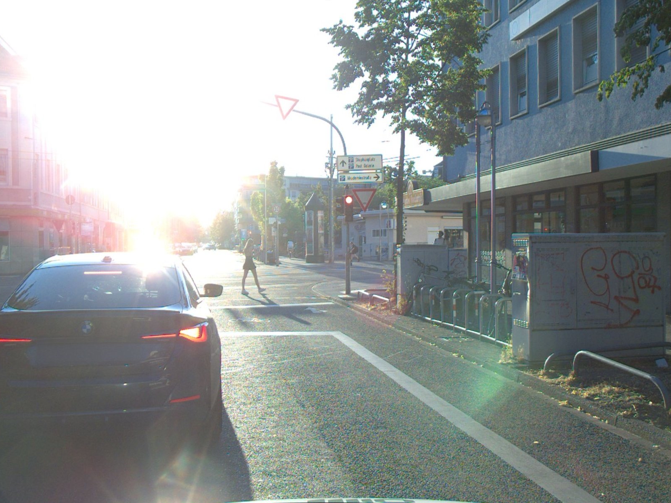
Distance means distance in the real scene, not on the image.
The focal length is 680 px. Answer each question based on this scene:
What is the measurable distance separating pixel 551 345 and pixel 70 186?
48822mm

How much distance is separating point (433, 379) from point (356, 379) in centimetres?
90

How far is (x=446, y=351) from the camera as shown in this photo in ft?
34.1

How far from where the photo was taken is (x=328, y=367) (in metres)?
8.81

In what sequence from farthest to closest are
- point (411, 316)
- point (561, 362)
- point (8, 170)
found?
point (8, 170) → point (411, 316) → point (561, 362)

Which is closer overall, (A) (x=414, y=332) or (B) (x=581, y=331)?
(B) (x=581, y=331)

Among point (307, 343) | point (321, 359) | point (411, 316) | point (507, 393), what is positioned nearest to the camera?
point (507, 393)

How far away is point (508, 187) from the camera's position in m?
17.7

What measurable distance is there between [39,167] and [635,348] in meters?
38.1

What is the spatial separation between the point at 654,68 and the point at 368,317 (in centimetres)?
943

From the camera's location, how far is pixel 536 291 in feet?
29.1

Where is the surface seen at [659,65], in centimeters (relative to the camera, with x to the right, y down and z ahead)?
(331, -182, 697)

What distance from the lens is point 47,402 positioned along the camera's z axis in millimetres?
4378

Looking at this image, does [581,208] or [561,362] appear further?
[581,208]

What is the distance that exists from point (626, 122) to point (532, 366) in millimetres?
8362

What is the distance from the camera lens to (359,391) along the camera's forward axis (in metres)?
7.43

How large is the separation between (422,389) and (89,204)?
187 ft

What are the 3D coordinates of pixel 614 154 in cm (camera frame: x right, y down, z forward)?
(525, -174, 1284)

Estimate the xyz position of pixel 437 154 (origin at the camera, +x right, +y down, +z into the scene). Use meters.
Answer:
(2.72, -2.48, 18.08)

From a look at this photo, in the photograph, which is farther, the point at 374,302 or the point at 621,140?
the point at 374,302

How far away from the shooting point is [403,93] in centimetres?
1628

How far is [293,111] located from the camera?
21.6 m

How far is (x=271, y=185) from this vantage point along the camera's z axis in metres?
58.0
